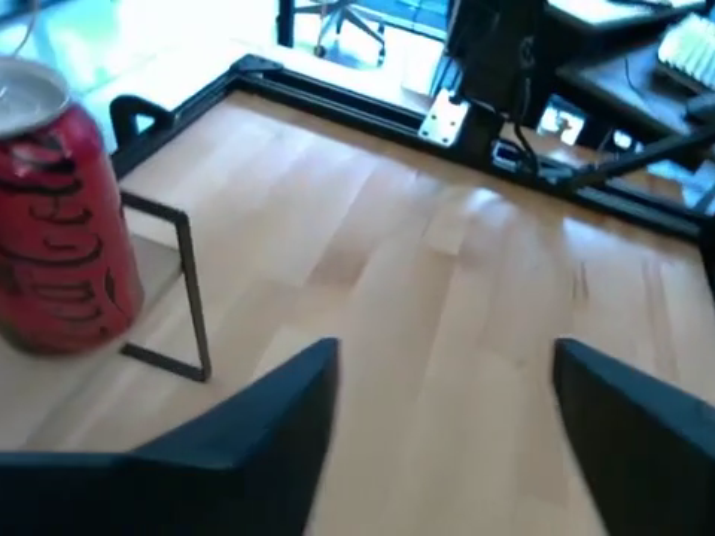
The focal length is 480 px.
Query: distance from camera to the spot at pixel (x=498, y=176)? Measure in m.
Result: 0.685 m.
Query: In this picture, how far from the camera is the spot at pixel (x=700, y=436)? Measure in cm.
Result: 5.8 cm.
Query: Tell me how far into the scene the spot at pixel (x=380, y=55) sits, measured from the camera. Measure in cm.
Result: 300.1 cm.
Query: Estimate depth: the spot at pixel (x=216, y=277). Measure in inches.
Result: 19.2 in.
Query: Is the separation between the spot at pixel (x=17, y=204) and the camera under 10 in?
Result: Yep.
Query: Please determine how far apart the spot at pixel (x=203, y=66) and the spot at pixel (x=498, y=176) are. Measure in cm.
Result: 46.6 cm.
